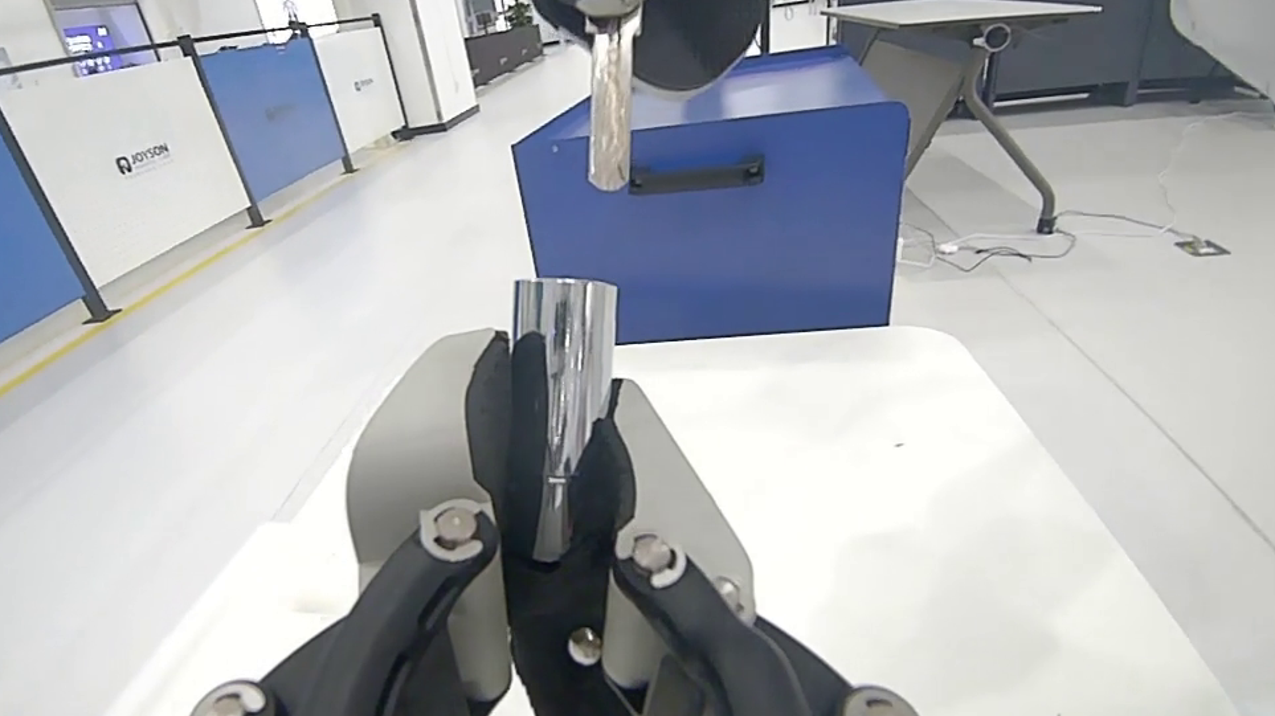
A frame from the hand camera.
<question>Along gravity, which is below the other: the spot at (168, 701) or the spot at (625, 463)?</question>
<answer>the spot at (168, 701)</answer>
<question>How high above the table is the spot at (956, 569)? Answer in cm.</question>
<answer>around 0.0 centimeters</answer>
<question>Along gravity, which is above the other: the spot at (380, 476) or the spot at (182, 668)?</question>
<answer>the spot at (380, 476)</answer>
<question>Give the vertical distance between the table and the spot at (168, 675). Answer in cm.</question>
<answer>around 3.5 centimeters</answer>
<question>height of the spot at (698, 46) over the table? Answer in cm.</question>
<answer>around 31.1 centimeters</answer>
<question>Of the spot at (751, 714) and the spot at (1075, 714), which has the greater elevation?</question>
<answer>the spot at (751, 714)</answer>
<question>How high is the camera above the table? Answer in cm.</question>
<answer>around 31.7 centimeters</answer>
